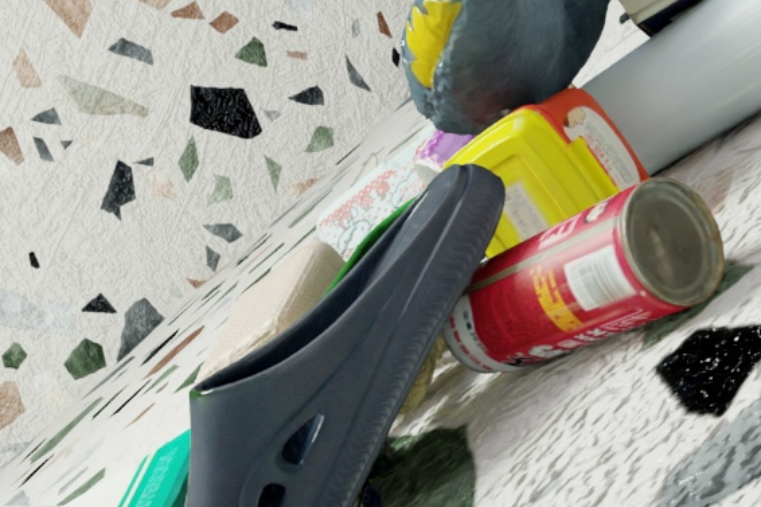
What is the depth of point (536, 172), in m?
0.594
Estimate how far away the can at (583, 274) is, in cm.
53.3
